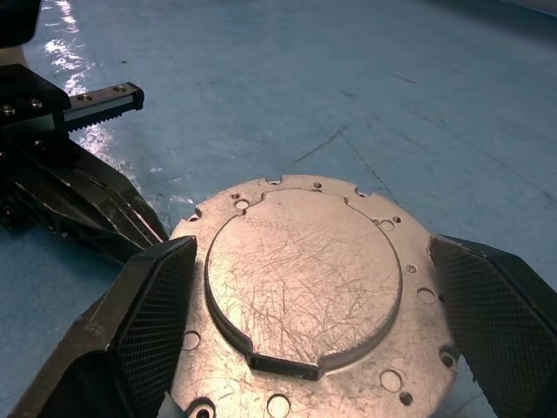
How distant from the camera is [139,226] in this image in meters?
0.126

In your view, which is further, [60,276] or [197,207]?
[60,276]

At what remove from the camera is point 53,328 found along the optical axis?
124mm

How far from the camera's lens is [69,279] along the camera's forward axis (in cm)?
13.8

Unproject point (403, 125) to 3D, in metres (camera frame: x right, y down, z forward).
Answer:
(0.086, -0.056, 0.228)

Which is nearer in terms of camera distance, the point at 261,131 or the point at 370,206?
the point at 370,206

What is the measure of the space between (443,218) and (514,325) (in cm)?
11.5

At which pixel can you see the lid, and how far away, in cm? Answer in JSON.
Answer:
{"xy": [305, 278], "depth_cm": 9.1}

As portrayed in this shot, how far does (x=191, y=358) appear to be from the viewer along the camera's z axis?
8.2 centimetres

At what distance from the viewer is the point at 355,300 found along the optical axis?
86 millimetres

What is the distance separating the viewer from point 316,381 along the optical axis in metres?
0.080

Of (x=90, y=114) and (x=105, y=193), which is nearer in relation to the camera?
(x=105, y=193)

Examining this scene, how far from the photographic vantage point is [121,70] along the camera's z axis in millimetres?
268

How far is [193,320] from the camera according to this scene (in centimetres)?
8.9

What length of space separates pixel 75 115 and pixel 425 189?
179 millimetres

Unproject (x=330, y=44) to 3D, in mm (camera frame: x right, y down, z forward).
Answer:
(52, -154, 320)

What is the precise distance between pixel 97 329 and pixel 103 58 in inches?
11.39

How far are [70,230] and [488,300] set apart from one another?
0.136m
